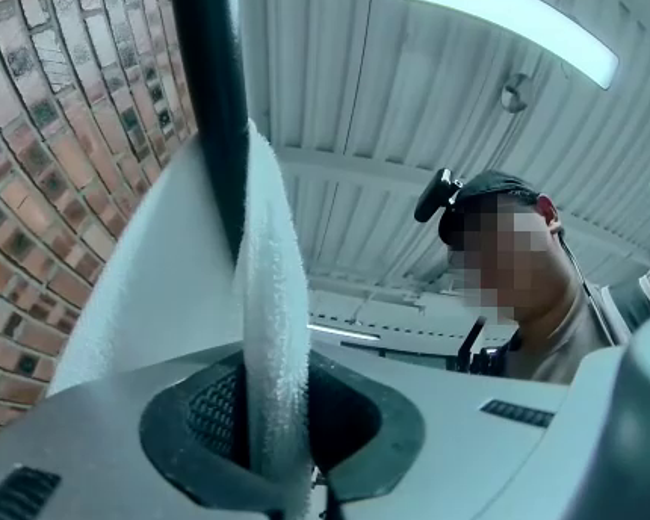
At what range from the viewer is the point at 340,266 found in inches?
111.29

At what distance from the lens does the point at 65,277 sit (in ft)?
0.90

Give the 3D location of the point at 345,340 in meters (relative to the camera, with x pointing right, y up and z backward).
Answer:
(0.401, -1.490, -4.251)

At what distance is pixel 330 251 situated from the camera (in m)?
2.58

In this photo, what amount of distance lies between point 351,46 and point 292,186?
113.8 centimetres

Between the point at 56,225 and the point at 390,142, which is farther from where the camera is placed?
the point at 390,142

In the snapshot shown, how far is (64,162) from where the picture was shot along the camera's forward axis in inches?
8.45

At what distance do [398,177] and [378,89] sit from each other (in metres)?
0.59

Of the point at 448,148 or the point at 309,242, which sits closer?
the point at 448,148

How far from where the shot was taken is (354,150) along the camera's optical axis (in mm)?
1533

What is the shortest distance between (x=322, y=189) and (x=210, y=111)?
1.85m

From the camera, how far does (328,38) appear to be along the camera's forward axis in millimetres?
916

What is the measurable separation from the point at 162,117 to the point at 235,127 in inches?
24.34

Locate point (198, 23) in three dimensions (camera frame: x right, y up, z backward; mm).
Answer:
(-43, 91, -51)

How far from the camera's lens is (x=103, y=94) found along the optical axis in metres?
0.24

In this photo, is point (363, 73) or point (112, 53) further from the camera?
point (363, 73)

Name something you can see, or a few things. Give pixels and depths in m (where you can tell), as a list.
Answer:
- cloth [274,300]
- rail [200,27]: 0.052 m

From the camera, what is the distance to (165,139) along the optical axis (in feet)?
1.58
